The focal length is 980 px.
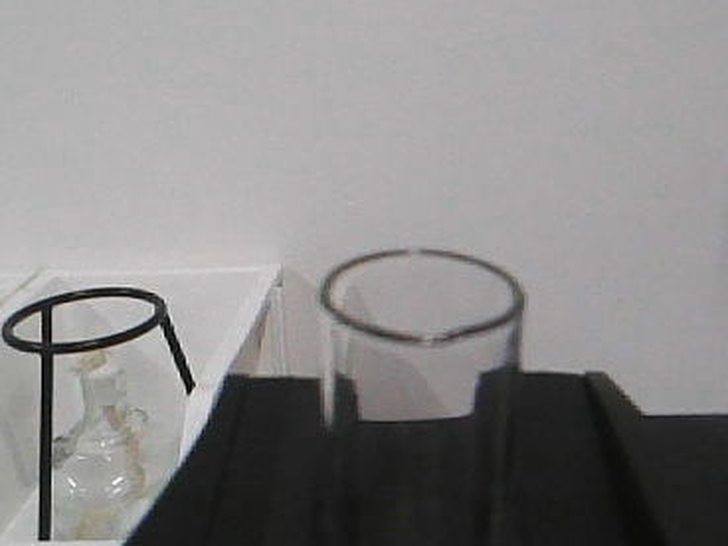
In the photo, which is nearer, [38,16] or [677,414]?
[38,16]

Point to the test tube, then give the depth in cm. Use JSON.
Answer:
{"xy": [422, 331], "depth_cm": 10.8}

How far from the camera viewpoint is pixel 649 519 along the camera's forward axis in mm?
88

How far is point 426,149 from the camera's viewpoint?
0.605 meters

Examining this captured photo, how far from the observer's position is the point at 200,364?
2.045 feet

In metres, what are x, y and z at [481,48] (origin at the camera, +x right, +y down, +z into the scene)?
(0.071, -0.136, 0.582)

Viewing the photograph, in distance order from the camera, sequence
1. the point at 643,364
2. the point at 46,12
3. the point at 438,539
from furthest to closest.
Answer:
1. the point at 643,364
2. the point at 46,12
3. the point at 438,539

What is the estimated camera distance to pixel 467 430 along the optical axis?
0.340 feet

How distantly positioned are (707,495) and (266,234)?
30.5cm

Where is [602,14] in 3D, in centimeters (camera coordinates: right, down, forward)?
(14.2, -15.4, 57.0)

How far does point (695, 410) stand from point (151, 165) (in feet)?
1.261

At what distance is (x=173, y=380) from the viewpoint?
1.834ft

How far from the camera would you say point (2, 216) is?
25.30 inches

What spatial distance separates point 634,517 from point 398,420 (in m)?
0.026

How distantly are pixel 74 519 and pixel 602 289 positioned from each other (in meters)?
0.335

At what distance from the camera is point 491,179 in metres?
0.608

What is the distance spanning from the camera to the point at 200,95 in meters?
0.606

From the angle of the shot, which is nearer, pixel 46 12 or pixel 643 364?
pixel 46 12
